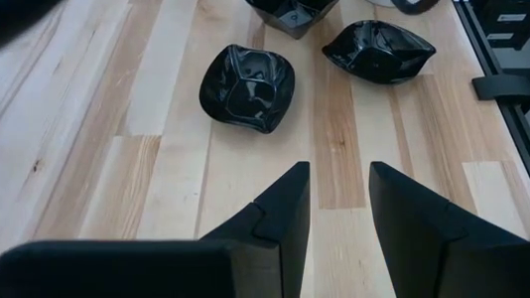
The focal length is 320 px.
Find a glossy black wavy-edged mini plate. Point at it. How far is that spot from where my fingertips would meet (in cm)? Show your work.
Where the fingertips would meet: pixel (342, 179), depth ~ 11.0 cm
Glossy black wavy-edged mini plate: pixel (247, 87), depth ~ 29.5 cm
Forward = object depth - fingertip depth = 29.5 - 11.0 = 18.5 cm
Right of the fingertips ~ -7.0 cm
Down from the fingertips ~ -5.1 cm
Total distance = sqrt(forward**2 + right**2 + down**2) = sqrt(18.5**2 + (-7.0)**2 + (-5.1)**2) = 20.4 cm
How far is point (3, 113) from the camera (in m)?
0.305
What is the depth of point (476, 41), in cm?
36.5
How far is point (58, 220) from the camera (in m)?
0.249
